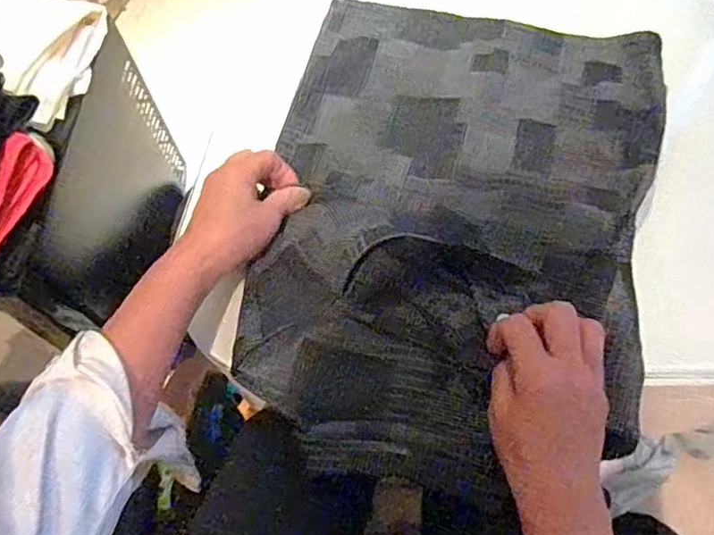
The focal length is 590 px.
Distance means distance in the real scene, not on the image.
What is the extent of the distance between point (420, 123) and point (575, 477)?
1.122 ft

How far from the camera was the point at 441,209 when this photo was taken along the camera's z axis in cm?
50.9

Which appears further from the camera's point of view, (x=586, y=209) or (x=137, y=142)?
(x=137, y=142)

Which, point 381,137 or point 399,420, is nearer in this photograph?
point 399,420

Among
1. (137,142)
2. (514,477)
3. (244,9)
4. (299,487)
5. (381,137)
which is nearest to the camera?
(514,477)

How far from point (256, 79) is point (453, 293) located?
1.287 metres

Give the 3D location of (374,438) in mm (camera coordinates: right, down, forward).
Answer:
(15, 132, 459)

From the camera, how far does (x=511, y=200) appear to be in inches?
20.28

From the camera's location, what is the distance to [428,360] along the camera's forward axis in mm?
462

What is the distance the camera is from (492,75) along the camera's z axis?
1.884 feet

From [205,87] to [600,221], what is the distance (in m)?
1.329

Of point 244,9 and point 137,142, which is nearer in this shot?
point 137,142

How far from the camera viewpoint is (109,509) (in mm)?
343

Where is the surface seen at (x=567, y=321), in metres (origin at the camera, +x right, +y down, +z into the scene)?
(0.144, 0.036, 0.397)

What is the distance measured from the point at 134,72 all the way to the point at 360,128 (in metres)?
0.479

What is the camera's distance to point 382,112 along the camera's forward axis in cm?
57.7

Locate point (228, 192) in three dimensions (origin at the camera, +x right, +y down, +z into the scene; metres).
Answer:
(-0.097, -0.057, 0.454)

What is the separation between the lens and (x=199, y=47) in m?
1.528

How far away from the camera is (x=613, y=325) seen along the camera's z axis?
446 millimetres

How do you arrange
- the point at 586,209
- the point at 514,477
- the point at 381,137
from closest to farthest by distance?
the point at 514,477 → the point at 586,209 → the point at 381,137

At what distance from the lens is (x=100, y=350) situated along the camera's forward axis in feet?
1.214

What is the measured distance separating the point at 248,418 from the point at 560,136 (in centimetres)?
37.2

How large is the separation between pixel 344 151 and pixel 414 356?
0.686 feet
